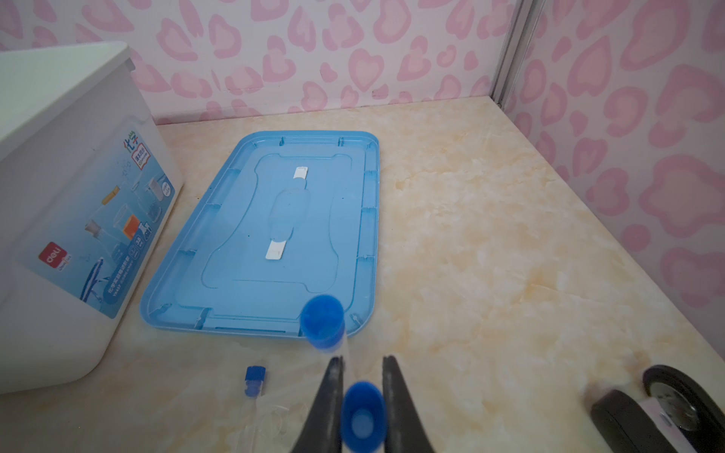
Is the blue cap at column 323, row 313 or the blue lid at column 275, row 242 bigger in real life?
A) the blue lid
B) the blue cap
A
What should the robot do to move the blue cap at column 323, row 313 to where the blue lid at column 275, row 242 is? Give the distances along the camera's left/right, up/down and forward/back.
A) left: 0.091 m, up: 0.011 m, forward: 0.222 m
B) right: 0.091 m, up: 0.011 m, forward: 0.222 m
A
